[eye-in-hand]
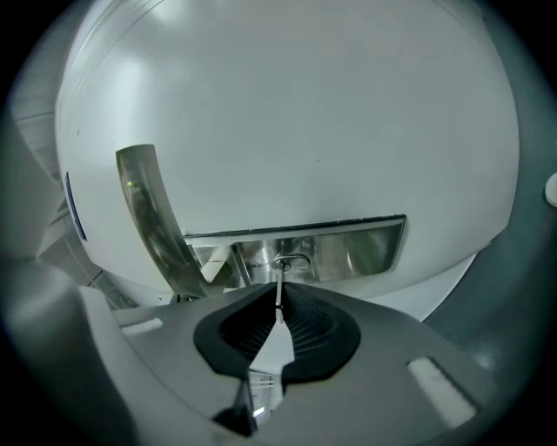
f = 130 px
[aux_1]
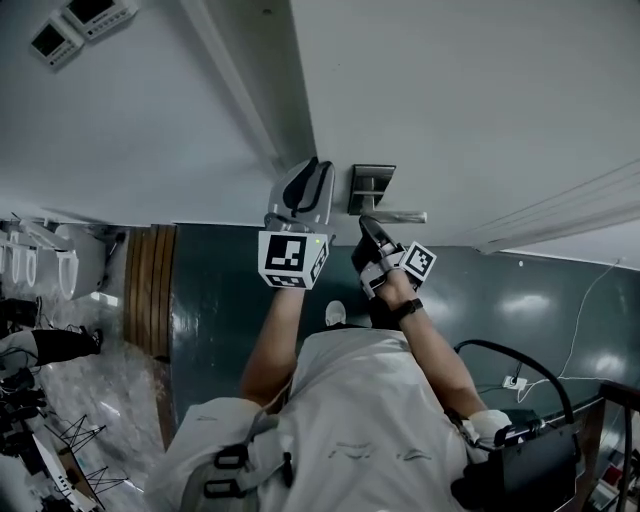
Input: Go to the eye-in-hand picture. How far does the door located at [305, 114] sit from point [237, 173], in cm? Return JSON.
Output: {"answer_cm": 14.8}
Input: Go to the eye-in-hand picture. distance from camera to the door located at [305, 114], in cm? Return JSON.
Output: {"answer_cm": 17.1}
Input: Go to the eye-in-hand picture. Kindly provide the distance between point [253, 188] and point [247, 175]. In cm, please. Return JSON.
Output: {"answer_cm": 2.5}
